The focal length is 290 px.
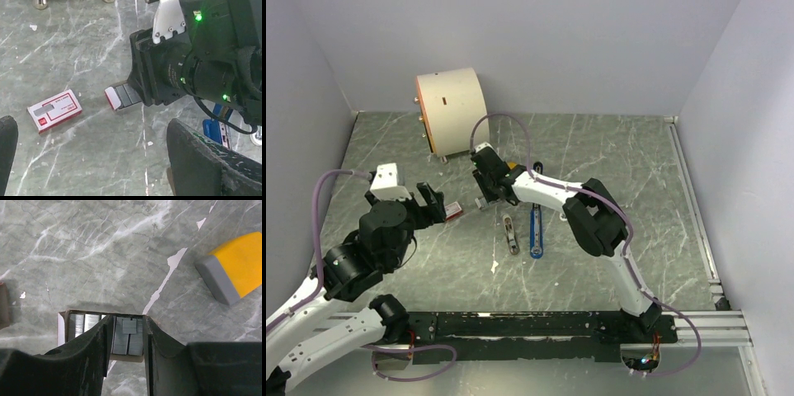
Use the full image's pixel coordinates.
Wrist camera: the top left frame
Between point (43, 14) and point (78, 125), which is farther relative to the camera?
point (43, 14)

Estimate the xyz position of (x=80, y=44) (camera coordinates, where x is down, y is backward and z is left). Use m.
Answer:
(-0.087, -0.473, 0.083)

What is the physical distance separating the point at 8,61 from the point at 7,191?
0.18 meters

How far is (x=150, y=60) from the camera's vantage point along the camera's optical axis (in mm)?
350

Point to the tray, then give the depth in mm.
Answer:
(119, 96), 449 mm

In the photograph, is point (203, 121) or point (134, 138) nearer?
point (134, 138)

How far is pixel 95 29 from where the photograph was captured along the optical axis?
494 mm

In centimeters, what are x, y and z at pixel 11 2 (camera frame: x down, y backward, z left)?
(-15.8, -46.0, 19.7)

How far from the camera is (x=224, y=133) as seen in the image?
1.536ft

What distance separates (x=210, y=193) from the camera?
93 mm

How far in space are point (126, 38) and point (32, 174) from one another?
0.892 feet

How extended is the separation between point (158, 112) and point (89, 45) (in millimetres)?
157

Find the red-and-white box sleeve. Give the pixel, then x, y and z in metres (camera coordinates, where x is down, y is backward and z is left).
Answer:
(53,110), at (0.017, -0.399, 0.108)

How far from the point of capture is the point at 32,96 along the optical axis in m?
0.41

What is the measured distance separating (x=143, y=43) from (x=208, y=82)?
0.09 meters

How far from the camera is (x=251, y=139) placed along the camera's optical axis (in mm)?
511

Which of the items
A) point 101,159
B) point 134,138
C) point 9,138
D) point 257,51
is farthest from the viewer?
point 134,138

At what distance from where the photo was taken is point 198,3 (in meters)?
0.25

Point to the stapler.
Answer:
[212, 130]

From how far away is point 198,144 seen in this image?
0.11 m
